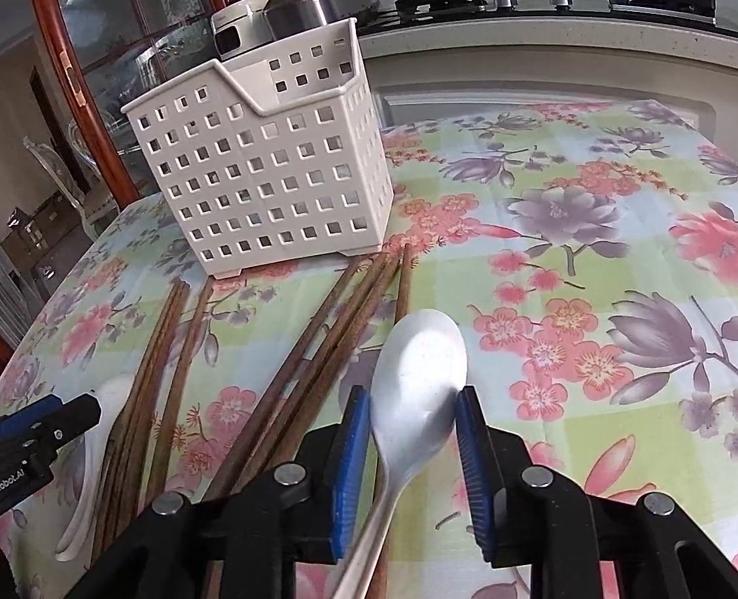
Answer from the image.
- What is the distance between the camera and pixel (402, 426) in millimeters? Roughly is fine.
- Maybe 122 mm.
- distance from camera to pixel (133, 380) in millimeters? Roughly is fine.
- It's about 248 mm away.
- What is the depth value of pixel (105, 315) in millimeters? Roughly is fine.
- Around 333 mm.
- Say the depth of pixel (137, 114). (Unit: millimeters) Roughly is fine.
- Its depth is about 211 mm.
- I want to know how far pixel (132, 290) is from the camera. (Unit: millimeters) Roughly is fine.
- 351 mm.
